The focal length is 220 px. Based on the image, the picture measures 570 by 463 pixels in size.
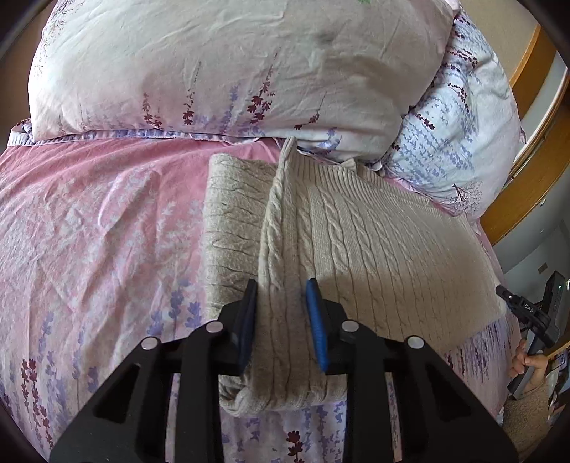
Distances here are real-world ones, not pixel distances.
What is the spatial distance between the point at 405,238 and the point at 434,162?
0.178 m

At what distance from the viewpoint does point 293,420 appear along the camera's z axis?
9.4 cm

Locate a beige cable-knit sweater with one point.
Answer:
[374,242]

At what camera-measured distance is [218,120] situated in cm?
18.0

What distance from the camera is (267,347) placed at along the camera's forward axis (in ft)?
0.302

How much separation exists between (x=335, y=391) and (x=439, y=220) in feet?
1.061

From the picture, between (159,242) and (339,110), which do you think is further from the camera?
(339,110)

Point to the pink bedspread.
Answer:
[89, 232]

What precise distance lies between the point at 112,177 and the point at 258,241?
0.468 feet

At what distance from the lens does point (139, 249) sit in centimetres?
12.1

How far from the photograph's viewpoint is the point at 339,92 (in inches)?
6.80

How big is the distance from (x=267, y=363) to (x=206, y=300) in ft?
0.150

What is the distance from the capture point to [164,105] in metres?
0.143

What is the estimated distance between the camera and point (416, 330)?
5.38 inches

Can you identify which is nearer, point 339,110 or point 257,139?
point 339,110

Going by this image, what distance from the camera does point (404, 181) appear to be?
0.322 meters

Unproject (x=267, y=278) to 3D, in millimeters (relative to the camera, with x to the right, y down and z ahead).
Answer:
(-9, 25, 116)

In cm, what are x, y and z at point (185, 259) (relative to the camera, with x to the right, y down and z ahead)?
(-6.5, 1.7, 13.3)

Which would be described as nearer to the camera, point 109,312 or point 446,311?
point 109,312
